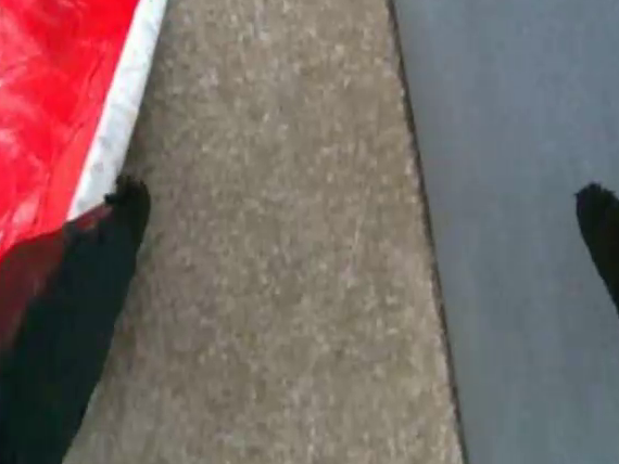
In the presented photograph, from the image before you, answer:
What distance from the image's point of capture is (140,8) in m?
0.137

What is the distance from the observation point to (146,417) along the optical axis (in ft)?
0.466

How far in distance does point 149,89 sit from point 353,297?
82 millimetres

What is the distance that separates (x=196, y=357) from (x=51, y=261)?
6.3cm

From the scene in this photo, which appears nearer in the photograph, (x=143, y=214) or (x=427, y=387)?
(x=143, y=214)

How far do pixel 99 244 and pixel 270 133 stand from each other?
7.2 cm

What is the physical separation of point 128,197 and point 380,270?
0.309ft

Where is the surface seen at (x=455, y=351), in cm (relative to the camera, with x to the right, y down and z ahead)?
(5.5, 3.4, 19.8)

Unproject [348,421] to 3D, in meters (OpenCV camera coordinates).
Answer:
(0.013, 0.047, 0.177)

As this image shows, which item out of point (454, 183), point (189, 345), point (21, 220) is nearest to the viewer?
point (21, 220)

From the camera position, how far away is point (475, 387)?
193mm

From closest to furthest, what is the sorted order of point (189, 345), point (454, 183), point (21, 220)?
point (21, 220), point (189, 345), point (454, 183)

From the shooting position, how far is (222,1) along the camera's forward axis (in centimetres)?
15.7

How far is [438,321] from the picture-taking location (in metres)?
0.199

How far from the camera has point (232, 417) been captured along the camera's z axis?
0.155 m

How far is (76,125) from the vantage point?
0.126 m

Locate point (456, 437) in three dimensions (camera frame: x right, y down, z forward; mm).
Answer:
(56, 59, 202)

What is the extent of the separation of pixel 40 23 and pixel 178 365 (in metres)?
0.073

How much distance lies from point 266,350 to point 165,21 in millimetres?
78

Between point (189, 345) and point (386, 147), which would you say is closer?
point (189, 345)

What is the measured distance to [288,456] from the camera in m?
0.164

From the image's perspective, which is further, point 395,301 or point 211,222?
point 395,301

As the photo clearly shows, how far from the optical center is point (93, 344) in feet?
0.333
